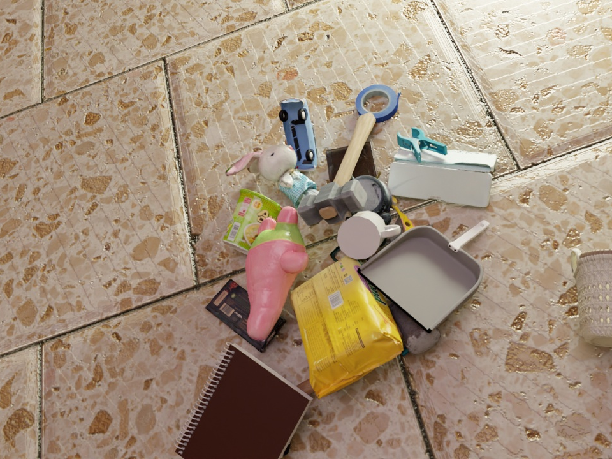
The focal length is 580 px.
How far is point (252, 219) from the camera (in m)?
1.088
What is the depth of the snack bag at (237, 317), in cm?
108.7
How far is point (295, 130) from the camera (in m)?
1.167
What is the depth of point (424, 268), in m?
1.000
